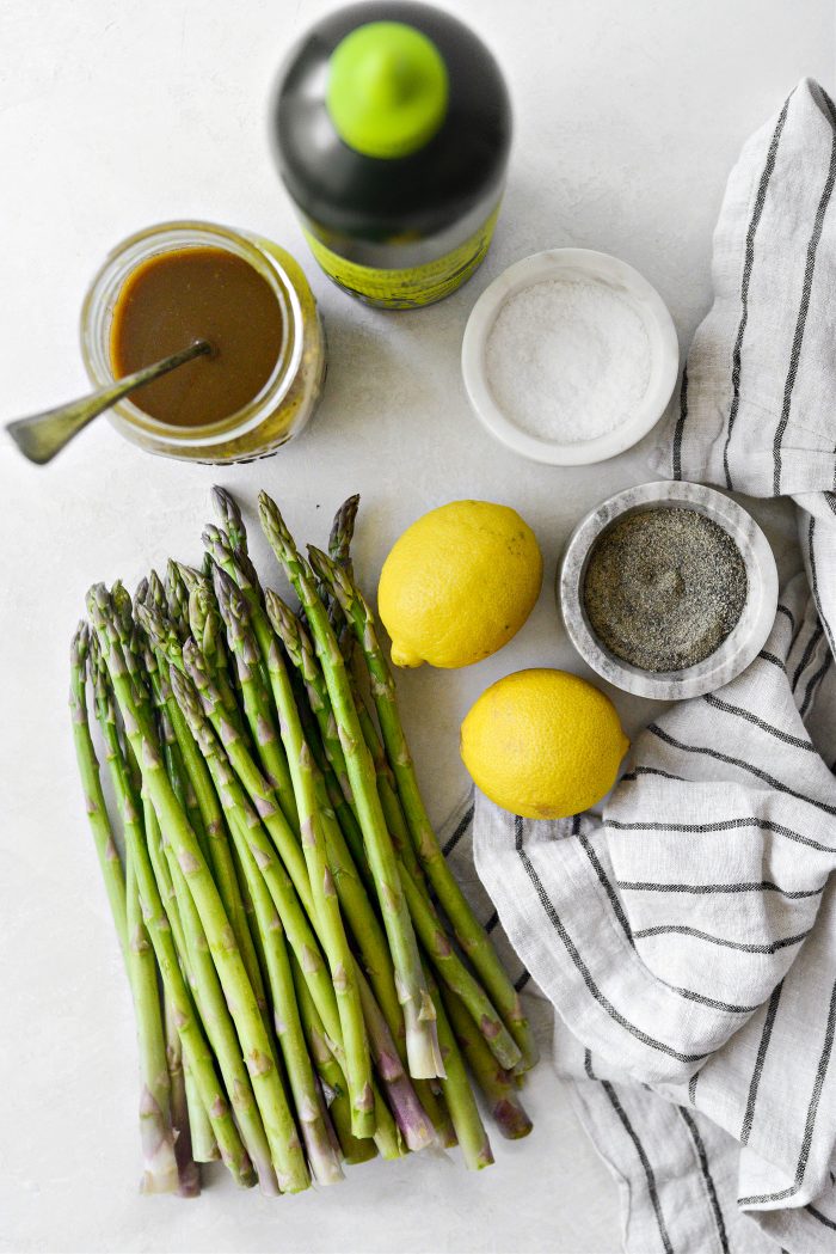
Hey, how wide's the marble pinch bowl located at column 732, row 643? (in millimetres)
Approx. 73 mm.
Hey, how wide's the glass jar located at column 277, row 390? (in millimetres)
Approx. 80 mm.
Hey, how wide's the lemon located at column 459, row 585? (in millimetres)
Approx. 62 mm.
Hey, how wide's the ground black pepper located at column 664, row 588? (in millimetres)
Approx. 55 mm.
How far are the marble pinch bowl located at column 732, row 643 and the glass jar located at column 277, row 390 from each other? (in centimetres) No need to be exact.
Approx. 17 cm.
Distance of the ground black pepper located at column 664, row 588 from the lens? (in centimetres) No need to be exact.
Approx. 46 cm.
